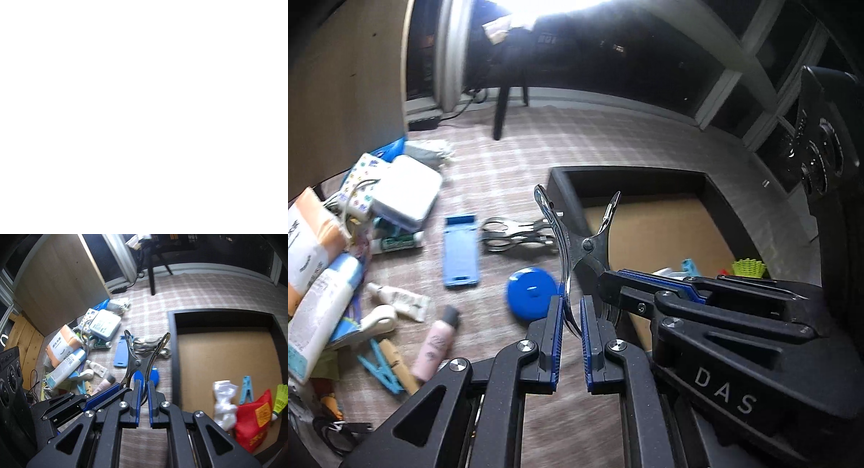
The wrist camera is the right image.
**Question:** How long would a straight line from the white box near (406, 195) to the pink bottle near (436, 346) be, in cm? Just the number.
**Answer:** 14.9

**Question:** What depth would a depth sensor at the camera report for the checked cloth near (612, 144), in cm? Just the number.
**Answer:** 38.7

**Question:** What's the range from the camera to the white box near (406, 195), in cm? Just the number.
**Answer:** 17.5

**Question:** For this image, determine the depth of the pink bottle near (436, 346). In cm, please. Just the number.
**Answer:** 13.6

